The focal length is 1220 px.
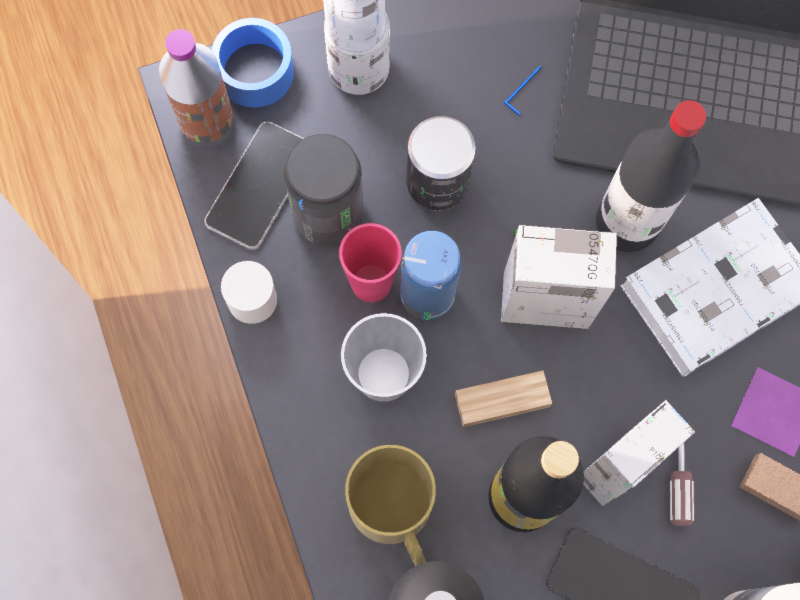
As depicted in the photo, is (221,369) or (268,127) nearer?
(268,127)

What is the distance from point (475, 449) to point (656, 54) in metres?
0.530

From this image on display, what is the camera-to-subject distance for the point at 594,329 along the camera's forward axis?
139.4 cm

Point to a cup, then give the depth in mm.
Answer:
(370, 260), 1393 mm

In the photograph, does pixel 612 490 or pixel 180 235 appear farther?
pixel 180 235

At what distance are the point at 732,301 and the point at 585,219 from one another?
19.3cm

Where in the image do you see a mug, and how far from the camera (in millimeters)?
(391, 496), 1336 millimeters

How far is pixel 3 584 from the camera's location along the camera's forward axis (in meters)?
1.071

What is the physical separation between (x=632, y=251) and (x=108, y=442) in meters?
0.888

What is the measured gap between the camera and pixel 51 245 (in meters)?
2.240

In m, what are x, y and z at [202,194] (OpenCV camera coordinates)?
(-0.232, -0.124, 1.432)

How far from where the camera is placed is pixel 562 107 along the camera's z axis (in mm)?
1456

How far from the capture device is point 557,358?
138.4 centimetres

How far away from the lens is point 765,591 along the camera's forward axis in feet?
3.892

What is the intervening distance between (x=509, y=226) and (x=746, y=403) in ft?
1.102

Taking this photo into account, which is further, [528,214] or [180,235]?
[180,235]

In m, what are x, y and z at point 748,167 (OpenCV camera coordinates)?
(0.411, -0.156, 1.437)

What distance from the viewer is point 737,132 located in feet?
4.753

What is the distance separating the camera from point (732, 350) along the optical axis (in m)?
1.389
